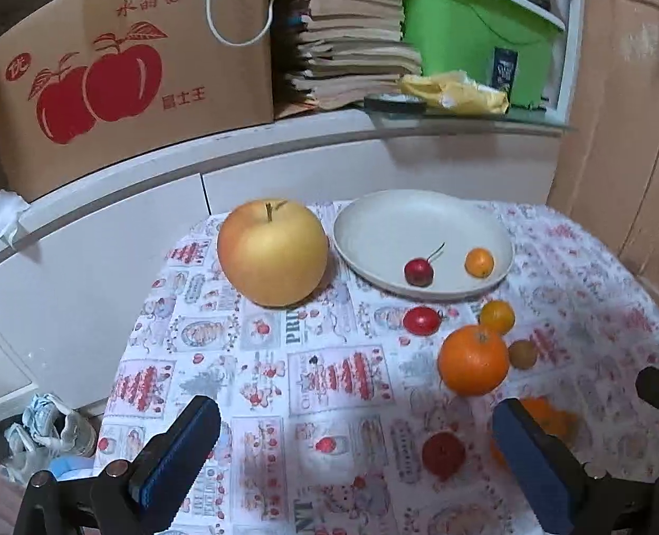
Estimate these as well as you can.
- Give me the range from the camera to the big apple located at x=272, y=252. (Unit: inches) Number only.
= 9.2
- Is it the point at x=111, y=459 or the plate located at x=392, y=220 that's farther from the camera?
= plate located at x=392, y=220
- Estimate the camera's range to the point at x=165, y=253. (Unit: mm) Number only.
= 416
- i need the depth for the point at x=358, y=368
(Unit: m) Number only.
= 0.226
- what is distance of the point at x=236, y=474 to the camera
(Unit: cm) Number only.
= 16.4
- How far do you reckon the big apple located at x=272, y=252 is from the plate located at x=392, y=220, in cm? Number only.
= 19.1
